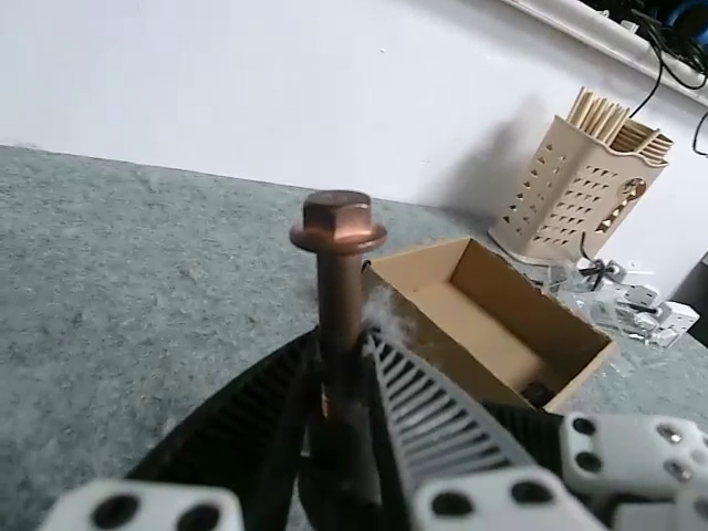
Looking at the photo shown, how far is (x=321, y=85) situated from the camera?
0.474 meters

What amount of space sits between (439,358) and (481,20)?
36.9cm

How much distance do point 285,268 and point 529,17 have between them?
388 millimetres

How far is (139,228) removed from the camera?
362 millimetres

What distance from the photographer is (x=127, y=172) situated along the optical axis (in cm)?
41.9

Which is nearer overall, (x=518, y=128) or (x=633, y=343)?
(x=633, y=343)

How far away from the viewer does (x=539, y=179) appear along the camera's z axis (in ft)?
1.965

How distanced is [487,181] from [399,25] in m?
0.256

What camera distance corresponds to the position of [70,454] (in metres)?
0.210

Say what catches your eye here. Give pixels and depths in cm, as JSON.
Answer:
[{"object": "copper bolt", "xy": [337, 227], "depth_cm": 10.2}]

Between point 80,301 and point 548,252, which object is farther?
point 548,252

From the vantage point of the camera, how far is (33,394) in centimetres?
22.7

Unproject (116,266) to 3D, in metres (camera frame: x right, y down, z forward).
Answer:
(-0.151, -0.001, 0.319)

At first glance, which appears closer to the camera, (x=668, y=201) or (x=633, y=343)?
(x=633, y=343)

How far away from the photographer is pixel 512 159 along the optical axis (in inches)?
25.92

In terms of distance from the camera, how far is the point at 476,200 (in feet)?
2.205

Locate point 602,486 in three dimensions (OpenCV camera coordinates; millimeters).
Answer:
(55, 48, 110)

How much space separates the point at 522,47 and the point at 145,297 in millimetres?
480
